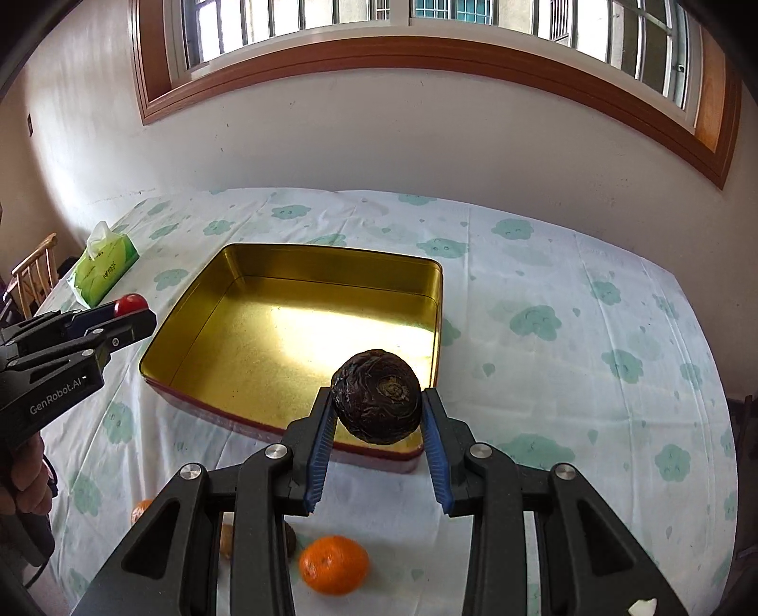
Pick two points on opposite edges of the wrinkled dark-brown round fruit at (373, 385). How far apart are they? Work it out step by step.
True span ≈ 3.9 cm
Edge pixels: (361, 352), (394, 443)
Apparent span = √((394 - 361)² + (443 - 352)²) = 97 px
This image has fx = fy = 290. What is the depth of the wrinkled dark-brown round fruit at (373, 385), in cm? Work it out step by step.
Depth = focal length · true span / apparent span = 290 · 3.9 / 97 = 11.7 cm
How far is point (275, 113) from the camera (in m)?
0.49
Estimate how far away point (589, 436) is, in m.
0.19
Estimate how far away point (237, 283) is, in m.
0.32
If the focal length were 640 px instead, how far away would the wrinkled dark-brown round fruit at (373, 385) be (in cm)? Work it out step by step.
Depth = focal length · true span / apparent span = 640 · 3.9 / 97 = 25.7 cm
